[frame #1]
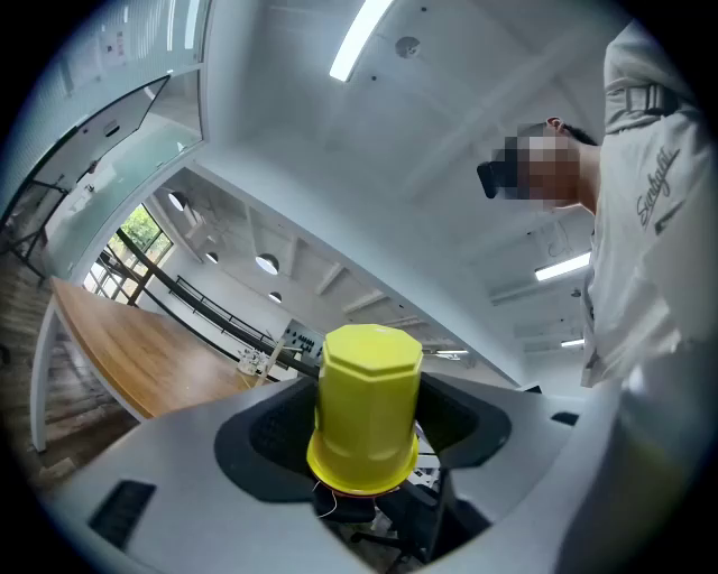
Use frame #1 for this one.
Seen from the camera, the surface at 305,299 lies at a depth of 7.41 m.
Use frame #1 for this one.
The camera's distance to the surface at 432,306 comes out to 2.23 m.
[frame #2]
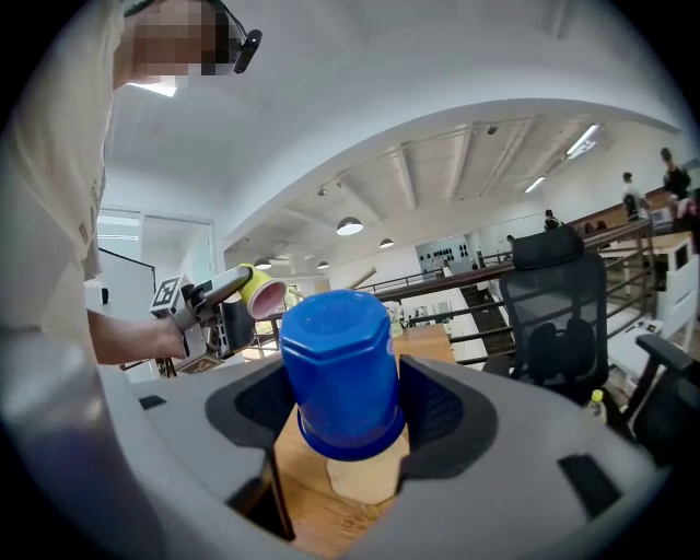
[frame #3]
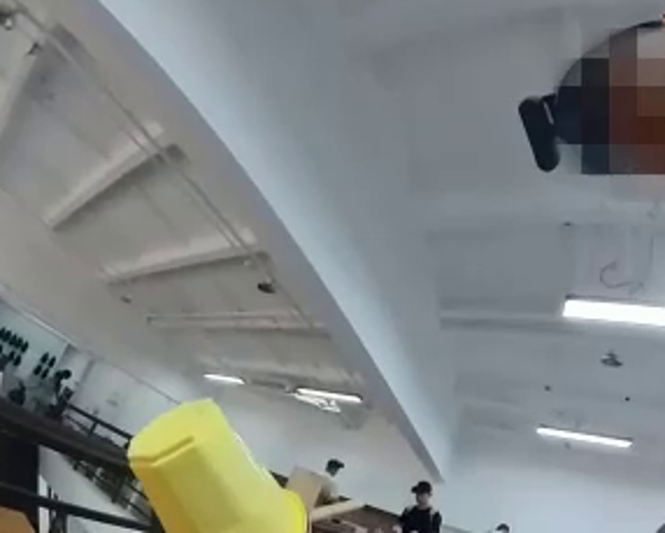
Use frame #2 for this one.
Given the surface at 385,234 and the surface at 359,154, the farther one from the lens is the surface at 385,234.
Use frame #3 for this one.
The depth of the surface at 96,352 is 5.99 m.
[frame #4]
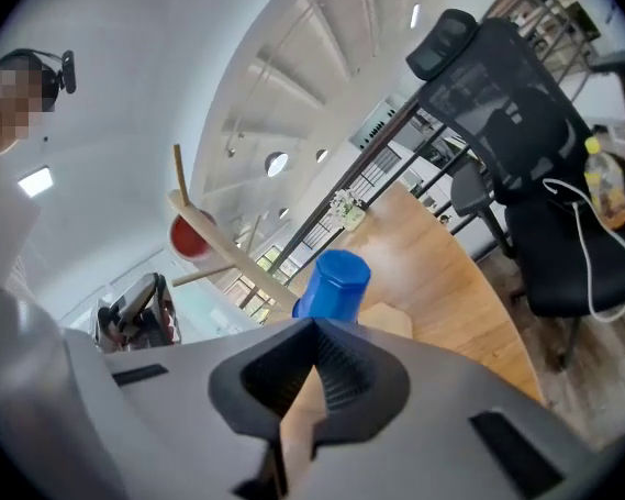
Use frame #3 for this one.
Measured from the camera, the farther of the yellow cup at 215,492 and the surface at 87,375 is the surface at 87,375.
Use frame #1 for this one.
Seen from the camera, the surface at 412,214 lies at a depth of 2.60 m.
